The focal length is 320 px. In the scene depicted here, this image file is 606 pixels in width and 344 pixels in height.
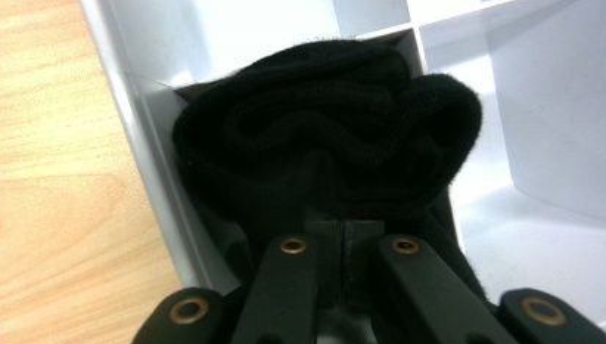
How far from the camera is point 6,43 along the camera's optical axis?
11.3 centimetres

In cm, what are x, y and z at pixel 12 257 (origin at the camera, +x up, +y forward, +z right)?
(-3.4, 12.4, -11.5)

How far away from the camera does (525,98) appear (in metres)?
0.125

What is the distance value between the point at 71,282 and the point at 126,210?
0.038 m

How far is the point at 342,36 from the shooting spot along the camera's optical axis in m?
0.128

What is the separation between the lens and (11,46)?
113 millimetres

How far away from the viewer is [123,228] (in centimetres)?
12.8

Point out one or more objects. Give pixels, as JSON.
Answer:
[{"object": "rolled black knitted cloth", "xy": [333, 130]}]

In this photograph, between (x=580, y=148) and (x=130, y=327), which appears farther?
(x=130, y=327)

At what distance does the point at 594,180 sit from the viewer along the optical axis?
108 millimetres

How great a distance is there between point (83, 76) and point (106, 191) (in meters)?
0.044

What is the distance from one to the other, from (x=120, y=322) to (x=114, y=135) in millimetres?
79

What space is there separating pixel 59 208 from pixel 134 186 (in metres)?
0.030

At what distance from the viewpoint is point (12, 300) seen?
12.6 cm

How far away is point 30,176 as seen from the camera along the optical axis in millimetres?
120

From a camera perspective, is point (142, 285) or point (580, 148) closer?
point (580, 148)

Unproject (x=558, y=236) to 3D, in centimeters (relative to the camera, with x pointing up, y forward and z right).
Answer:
(-2.3, 11.2, 8.9)
